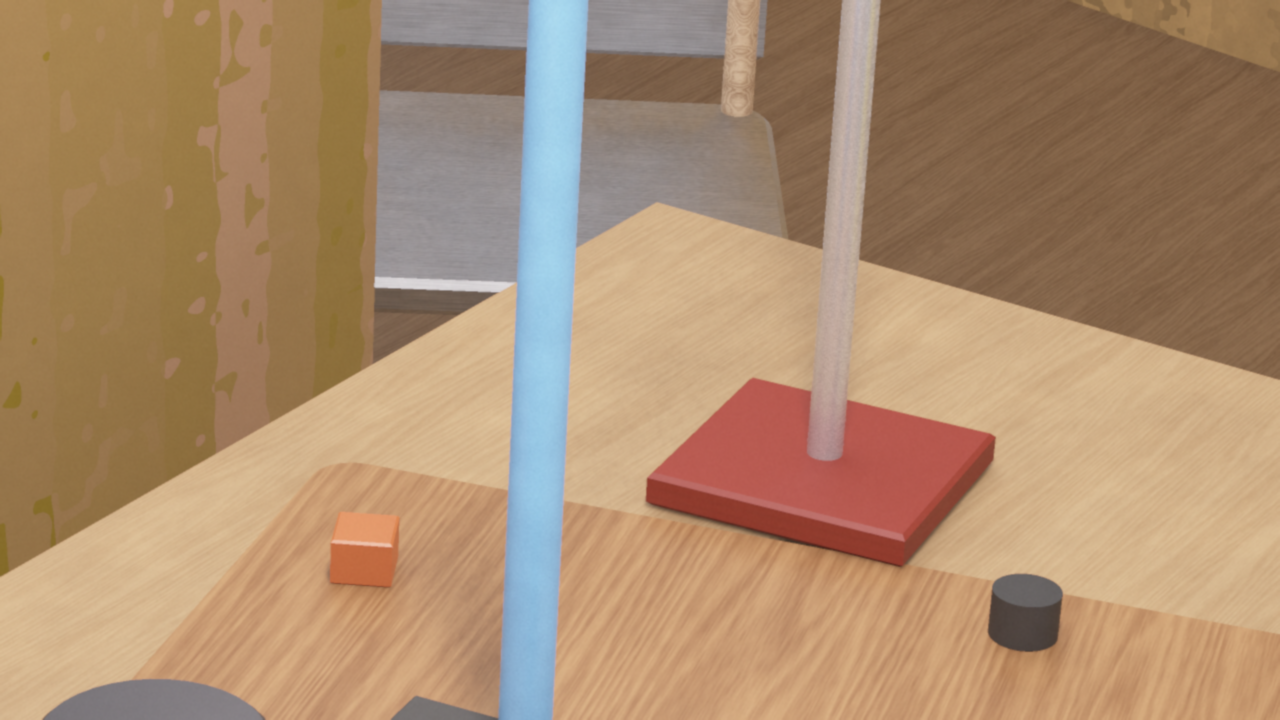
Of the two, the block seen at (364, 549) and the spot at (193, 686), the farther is the block seen at (364, 549).
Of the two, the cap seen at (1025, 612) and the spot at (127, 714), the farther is the cap seen at (1025, 612).
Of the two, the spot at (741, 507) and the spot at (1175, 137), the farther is the spot at (1175, 137).
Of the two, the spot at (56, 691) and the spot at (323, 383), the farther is the spot at (323, 383).
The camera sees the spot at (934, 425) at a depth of 1.62m.
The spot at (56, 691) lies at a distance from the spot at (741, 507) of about 0.30m.
